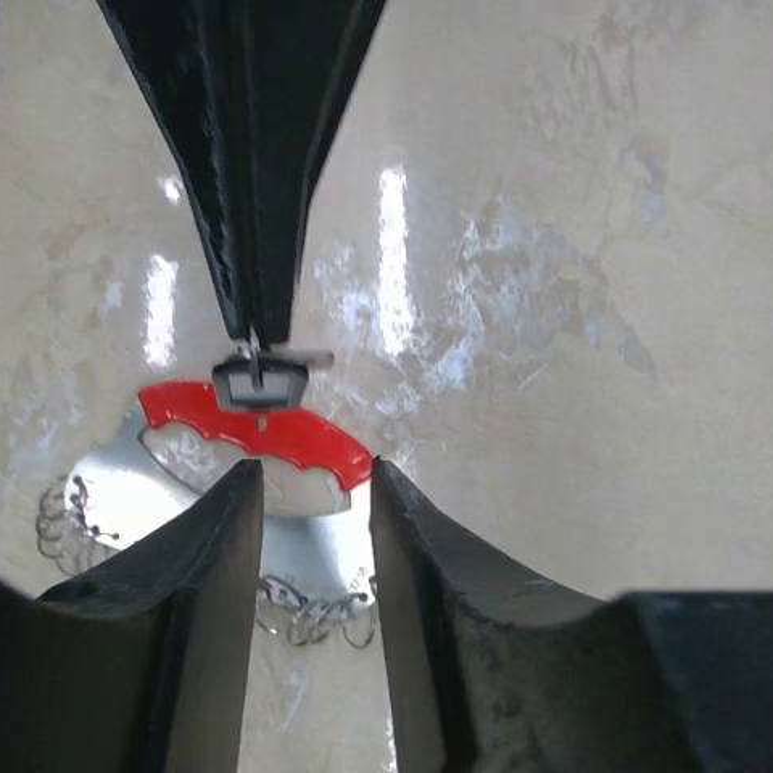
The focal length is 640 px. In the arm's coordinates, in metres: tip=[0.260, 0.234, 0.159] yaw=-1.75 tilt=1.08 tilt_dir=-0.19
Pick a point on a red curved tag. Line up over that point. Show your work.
Red curved tag: at (297, 435)
Spot straight below the gripper: (309, 498)
Gap right in the image: about -0.006 m
Gap up in the image: about 0.028 m
Image right, in the arm's axes = (cos(yaw), sin(yaw)) = (cos(-1.75), sin(-1.75)) = (-0.178, -0.984)
Image up, in the arm's axes = (-sin(yaw), cos(yaw)) = (0.984, -0.178)
Move = gap right * image right + gap up * image up = -0.006 * (-0.178, -0.984) + 0.028 * (0.984, -0.178) = (0.029, 0.001) m
New position = tip + move = (0.260, 0.234) + (0.029, 0.001) = (0.289, 0.235) m
Distance to move = sqrt(0.029^2 + 0.001^2) = 0.029 m
Lined up before moving (within 0.02 m)? 0.029 >= 0.02, so no
